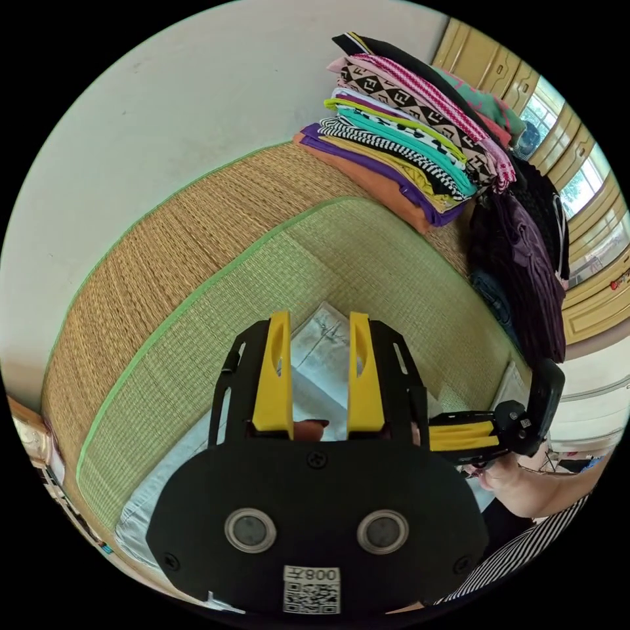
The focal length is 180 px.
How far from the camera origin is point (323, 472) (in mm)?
44

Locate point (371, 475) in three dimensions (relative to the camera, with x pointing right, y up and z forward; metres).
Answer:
(0.016, -0.046, 0.043)

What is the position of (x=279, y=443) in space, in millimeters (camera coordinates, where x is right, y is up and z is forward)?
(-12, -40, 51)

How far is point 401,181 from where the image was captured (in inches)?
10.98

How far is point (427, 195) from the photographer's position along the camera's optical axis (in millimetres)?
264

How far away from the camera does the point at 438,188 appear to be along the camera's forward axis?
24.3 cm

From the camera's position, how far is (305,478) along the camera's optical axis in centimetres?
4.3

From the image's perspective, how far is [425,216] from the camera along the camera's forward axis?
0.283 meters

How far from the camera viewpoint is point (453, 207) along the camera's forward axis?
25.5 cm

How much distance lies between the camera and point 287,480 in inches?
1.68

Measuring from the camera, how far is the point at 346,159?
1.049 ft

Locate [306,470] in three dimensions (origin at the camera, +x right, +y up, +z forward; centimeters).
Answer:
(-0.4, -4.5, 4.4)
